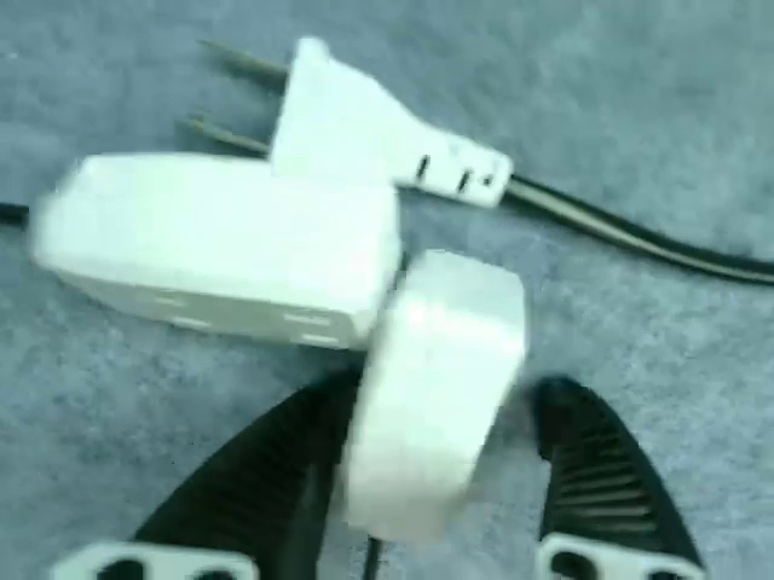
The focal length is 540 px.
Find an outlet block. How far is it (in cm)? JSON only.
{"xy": [218, 247], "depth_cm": 9.3}
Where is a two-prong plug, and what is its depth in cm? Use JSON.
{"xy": [362, 127], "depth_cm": 9.7}
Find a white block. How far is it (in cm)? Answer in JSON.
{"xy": [435, 352], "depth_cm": 9.9}
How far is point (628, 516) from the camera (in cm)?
8.4
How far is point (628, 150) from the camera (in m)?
0.109
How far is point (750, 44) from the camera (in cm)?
9.9
